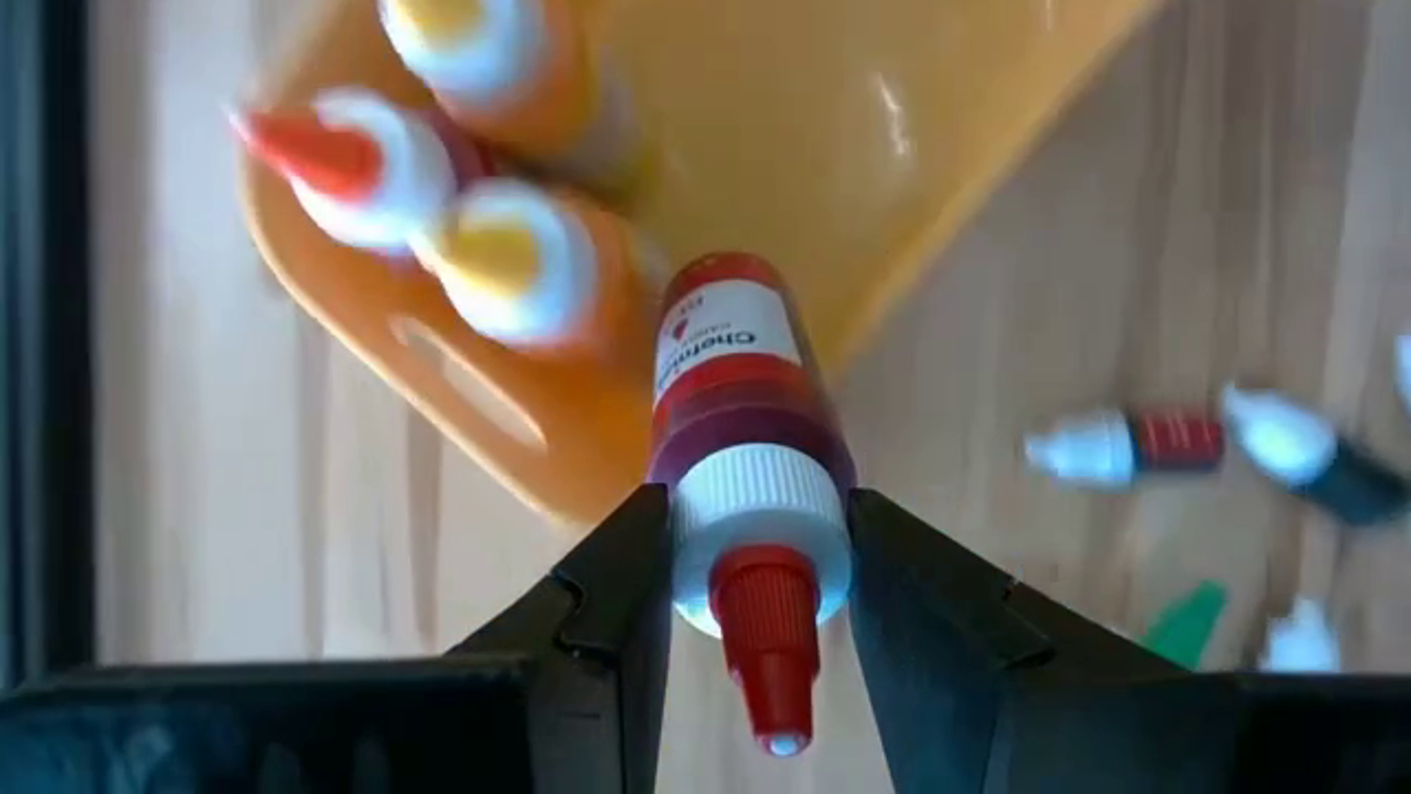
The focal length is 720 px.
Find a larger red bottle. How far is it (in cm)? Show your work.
Position in the image: (752, 462)
Opposite edges: (672, 501), (841, 508)
Span in the image = √((841 - 672)² + (508 - 501)²) = 169 px
Physical span ≈ 2.3 cm
Depth = focal length · physical span / span in the image = 720 · 2.3 / 169 = 9.8 cm
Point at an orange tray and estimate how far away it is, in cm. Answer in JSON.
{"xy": [845, 113], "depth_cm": 21.2}
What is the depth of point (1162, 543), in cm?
20.4
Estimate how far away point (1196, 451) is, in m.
0.187
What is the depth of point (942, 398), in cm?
21.3
